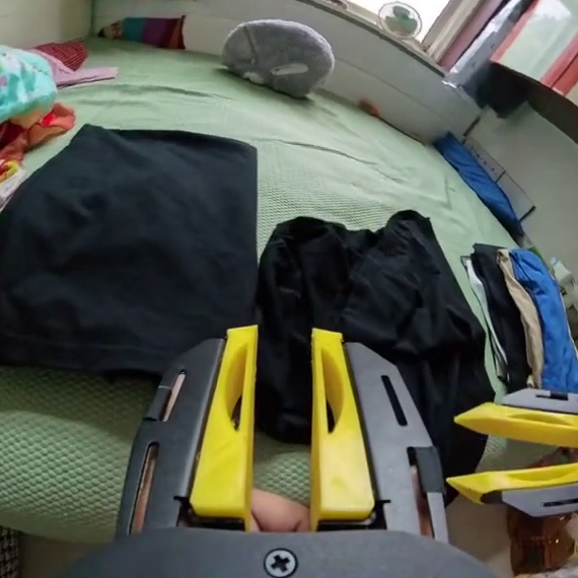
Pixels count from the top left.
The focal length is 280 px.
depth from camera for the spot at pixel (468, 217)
792 mm
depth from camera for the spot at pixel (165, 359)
182 mm
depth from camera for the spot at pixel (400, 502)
53 mm
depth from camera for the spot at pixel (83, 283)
189 mm
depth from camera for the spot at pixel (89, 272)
195 mm
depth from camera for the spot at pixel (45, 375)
167 mm
